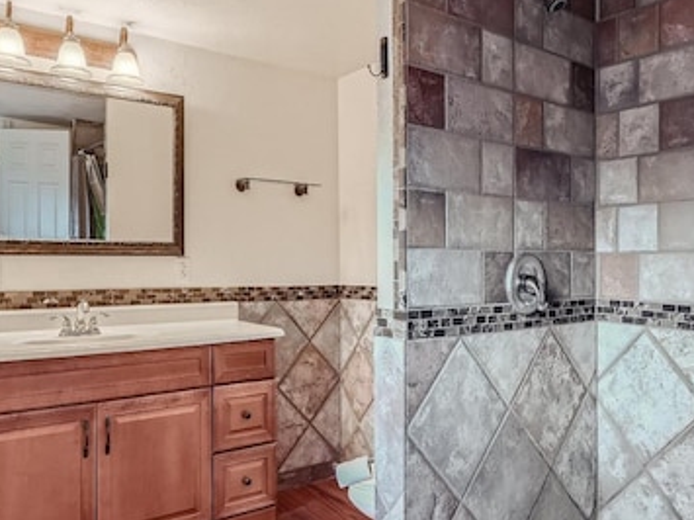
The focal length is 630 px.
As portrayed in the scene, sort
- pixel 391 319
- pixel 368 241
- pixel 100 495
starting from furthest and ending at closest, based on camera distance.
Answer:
pixel 368 241, pixel 100 495, pixel 391 319

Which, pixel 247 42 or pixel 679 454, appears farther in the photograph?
pixel 247 42

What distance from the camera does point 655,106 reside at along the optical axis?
71.4 inches

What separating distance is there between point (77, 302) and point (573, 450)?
2.00 meters

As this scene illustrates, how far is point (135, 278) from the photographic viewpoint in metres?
2.84

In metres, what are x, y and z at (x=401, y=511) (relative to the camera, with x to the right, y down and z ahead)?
(0.14, 0.60, 1.52)

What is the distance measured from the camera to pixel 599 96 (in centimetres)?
196

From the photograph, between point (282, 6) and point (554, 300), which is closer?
point (554, 300)

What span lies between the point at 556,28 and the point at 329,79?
1.74 meters

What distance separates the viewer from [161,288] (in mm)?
2903

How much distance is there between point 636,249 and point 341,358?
1.87 m

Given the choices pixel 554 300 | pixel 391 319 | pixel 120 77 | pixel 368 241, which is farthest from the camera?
pixel 368 241

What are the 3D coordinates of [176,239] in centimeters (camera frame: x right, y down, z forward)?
(-75, -9, 293)

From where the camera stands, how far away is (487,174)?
5.50ft

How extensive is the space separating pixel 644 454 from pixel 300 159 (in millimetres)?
2170

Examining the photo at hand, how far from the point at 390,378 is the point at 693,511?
96cm

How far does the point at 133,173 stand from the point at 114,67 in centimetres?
44

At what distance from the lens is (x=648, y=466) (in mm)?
1806

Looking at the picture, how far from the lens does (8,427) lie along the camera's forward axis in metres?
2.09

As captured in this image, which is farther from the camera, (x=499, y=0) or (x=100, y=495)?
(x=100, y=495)

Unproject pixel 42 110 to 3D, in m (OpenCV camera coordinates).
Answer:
(-1.20, -0.59, 2.63)

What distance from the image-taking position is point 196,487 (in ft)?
7.93

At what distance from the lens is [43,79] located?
2.64 m
